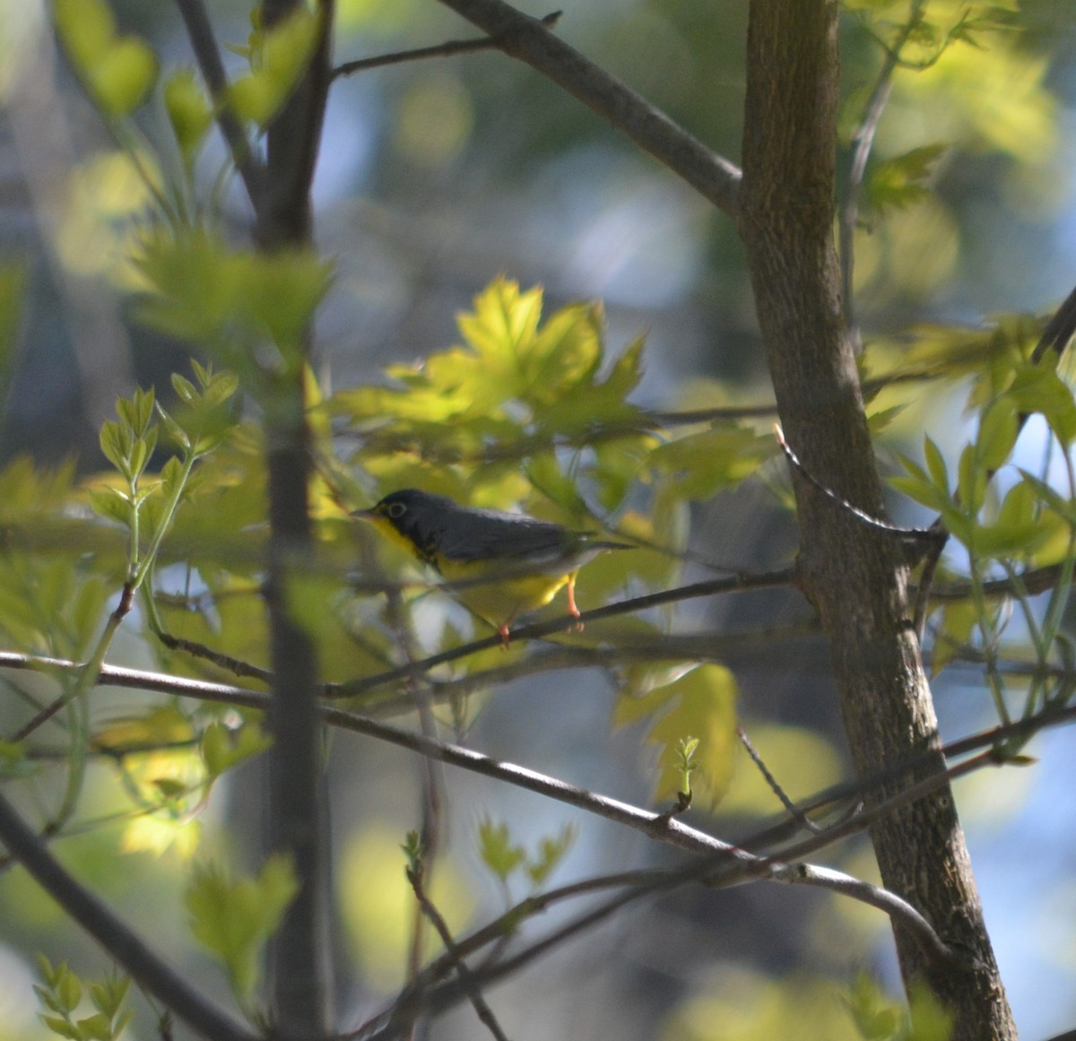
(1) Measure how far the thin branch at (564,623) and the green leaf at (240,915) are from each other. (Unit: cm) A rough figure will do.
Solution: 26 cm
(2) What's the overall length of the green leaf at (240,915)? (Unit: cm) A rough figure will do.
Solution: 5 cm
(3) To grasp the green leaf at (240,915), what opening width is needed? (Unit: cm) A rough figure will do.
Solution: 3 cm
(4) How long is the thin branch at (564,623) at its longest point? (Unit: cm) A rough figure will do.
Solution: 23 cm
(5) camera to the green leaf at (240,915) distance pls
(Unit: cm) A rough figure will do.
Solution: 65 cm
